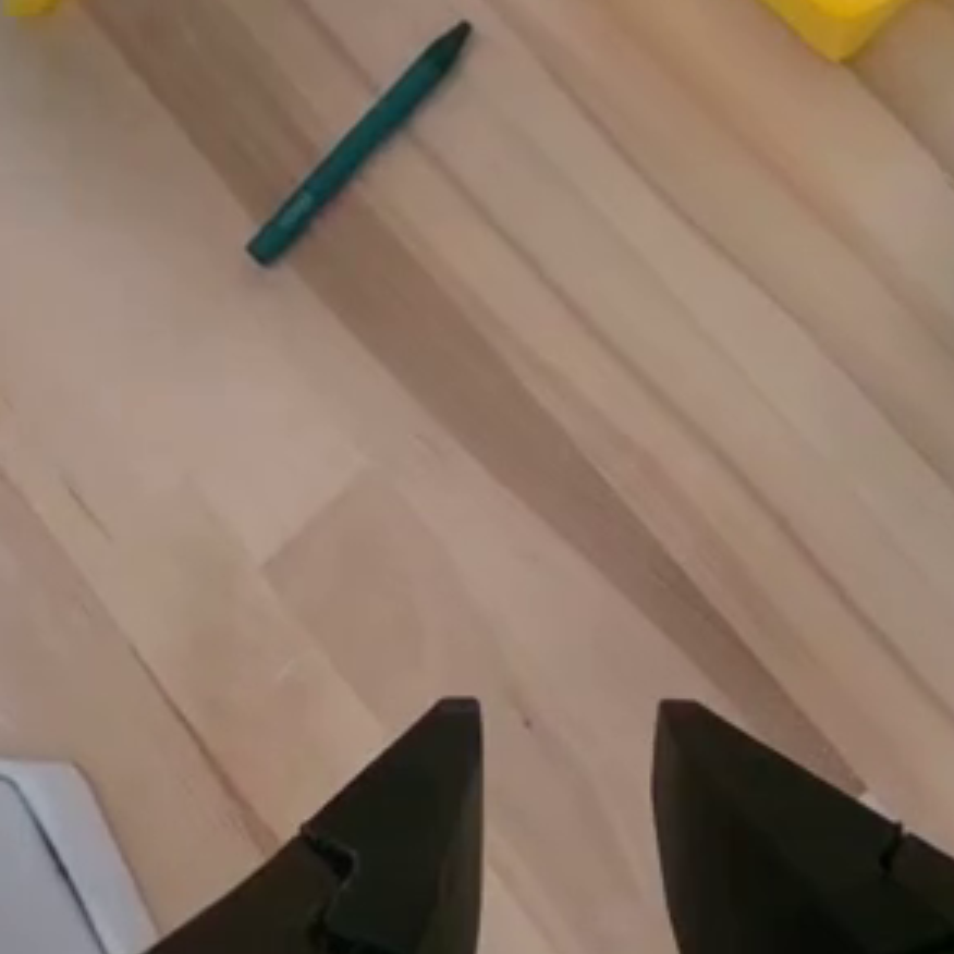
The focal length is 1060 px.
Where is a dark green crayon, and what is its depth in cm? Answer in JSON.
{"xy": [426, 76], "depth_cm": 29.6}
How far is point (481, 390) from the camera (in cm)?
29.4
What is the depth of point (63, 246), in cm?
32.6
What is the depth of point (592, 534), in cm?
28.6
